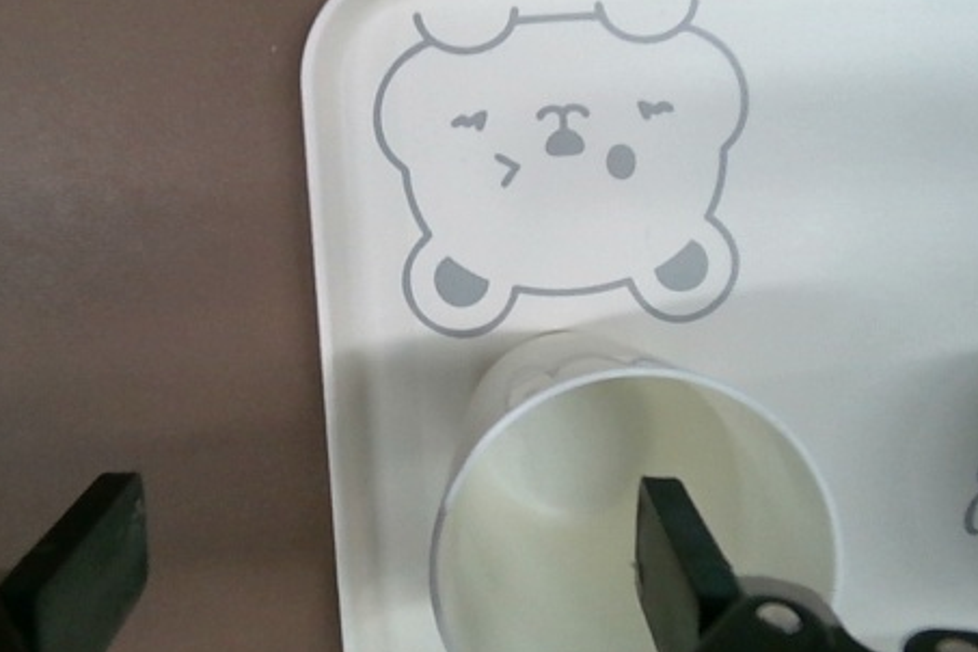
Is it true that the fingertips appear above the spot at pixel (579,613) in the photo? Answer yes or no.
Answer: Yes.
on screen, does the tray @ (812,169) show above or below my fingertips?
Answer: In the image, the tray @ (812,169) is above the fingertips.
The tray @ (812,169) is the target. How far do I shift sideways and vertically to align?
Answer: Jog 11 cm right and 7 cm up.
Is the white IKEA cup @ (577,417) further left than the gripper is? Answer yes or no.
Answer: No
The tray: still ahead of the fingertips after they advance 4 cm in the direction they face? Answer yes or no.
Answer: Yes
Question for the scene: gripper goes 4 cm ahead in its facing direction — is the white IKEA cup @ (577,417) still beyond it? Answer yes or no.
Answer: Yes
